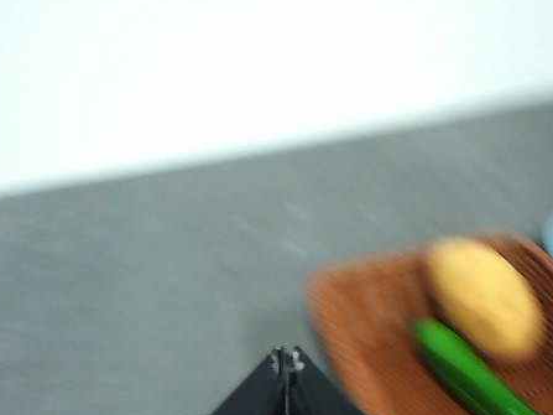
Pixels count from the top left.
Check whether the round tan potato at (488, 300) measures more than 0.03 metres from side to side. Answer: Yes
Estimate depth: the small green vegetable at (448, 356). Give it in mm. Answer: The camera is 394 millimetres from the small green vegetable at (448, 356).
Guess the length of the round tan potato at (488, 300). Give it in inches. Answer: That's around 4.4 inches.
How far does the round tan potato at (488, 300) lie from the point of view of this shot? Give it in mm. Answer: It's 399 millimetres away.
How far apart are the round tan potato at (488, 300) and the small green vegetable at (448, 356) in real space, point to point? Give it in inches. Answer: Somewhere around 1.9 inches.
